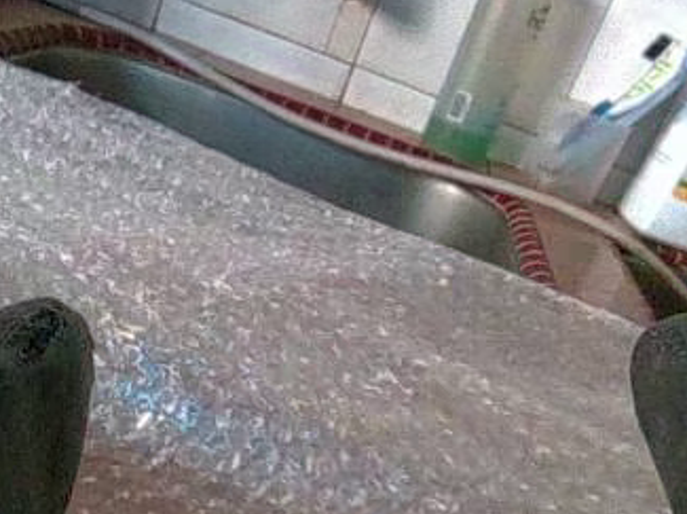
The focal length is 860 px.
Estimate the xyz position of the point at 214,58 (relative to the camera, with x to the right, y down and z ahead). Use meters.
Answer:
(-0.122, -0.186, 0.796)

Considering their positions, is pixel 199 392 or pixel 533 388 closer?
pixel 199 392

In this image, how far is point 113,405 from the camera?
10.23 inches

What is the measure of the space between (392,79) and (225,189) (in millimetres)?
462

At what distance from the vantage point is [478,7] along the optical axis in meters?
0.725

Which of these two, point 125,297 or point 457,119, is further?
point 457,119

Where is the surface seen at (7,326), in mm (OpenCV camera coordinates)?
(-35, 7, 87)

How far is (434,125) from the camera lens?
762mm

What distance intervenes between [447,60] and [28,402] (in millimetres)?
748

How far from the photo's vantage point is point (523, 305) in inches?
15.06

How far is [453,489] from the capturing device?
0.871 feet

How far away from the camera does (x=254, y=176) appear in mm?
396

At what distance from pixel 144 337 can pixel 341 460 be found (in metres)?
0.074

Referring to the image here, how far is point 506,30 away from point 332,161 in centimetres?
17.7

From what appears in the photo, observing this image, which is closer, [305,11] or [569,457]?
[569,457]

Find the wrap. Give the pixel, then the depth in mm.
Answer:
[244, 320], 292 mm

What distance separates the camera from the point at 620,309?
1.762ft

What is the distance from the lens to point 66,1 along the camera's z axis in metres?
0.751
